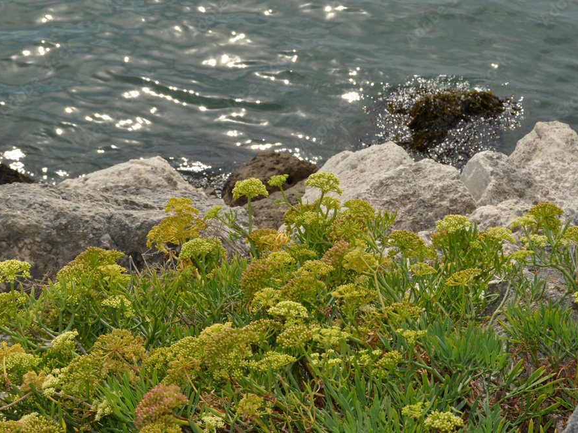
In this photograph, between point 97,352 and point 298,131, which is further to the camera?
point 298,131

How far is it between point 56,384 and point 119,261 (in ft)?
7.61

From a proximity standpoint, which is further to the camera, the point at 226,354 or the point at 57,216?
the point at 57,216

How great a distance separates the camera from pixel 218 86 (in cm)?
1199

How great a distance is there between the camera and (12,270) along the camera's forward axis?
241 cm

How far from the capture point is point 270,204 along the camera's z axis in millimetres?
6092

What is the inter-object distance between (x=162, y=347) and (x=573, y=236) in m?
1.97

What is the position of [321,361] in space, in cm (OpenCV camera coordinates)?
(12, 55, 200)

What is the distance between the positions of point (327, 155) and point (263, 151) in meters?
1.51

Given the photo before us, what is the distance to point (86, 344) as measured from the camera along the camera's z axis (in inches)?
98.0

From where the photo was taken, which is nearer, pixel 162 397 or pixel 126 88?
pixel 162 397

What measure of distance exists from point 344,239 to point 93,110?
32.4 ft

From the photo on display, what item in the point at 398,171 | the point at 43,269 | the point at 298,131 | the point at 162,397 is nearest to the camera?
the point at 162,397

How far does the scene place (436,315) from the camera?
2409 millimetres

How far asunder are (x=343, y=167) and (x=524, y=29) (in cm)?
1016

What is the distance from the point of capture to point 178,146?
10.6 metres

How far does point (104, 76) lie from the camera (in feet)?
39.8

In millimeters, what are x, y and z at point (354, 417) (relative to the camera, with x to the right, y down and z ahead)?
(235, 723, 1886)

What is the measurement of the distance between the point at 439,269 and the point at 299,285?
2.72 ft

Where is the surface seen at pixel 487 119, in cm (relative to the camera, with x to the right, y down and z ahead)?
(396, -194, 1047)

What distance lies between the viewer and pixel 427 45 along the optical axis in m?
13.1

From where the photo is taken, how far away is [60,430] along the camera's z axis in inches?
74.4

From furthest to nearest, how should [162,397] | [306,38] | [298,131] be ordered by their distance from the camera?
[306,38] > [298,131] > [162,397]
